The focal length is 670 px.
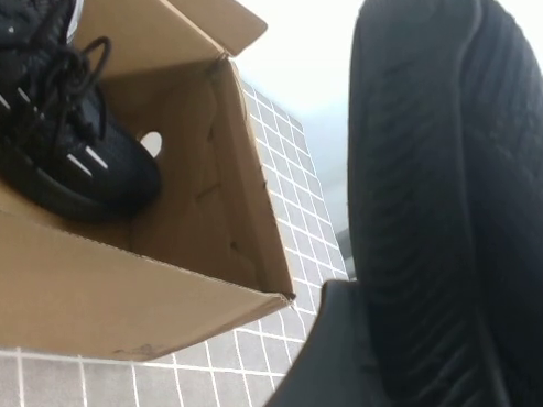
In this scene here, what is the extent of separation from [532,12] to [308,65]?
324mm

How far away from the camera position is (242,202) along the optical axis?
1.569 ft

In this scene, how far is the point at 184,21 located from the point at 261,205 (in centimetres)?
14.2

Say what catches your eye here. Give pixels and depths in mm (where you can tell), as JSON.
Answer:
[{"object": "studded sole", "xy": [460, 195]}, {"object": "open box", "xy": [109, 283], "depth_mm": 329}]

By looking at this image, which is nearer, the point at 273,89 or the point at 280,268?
the point at 280,268

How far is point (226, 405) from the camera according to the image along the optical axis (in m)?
0.548

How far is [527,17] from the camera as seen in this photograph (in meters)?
0.938

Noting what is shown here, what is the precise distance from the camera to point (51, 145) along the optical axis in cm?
40.3

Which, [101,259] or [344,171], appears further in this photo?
[344,171]

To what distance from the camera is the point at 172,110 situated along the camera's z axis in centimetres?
54.0

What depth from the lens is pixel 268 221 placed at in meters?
0.463

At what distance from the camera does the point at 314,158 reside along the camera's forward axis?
113.8 centimetres

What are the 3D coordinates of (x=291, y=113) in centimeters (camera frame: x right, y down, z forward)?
(3.0, -13.7, 101.7)

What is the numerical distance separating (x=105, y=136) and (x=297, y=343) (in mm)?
352

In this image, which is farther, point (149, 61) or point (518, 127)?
point (149, 61)

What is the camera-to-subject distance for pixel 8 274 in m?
0.297

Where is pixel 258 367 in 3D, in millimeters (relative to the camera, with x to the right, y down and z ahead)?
(-12, 151, 615)

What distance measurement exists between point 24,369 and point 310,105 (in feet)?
2.270
